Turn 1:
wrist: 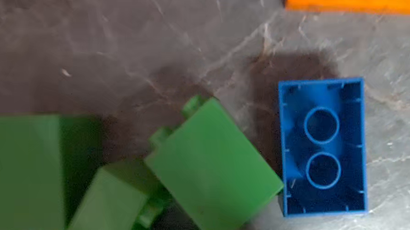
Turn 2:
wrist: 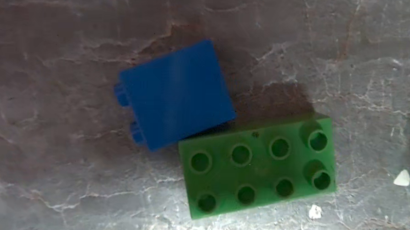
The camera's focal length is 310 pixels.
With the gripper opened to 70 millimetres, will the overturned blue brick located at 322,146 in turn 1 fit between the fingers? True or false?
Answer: true
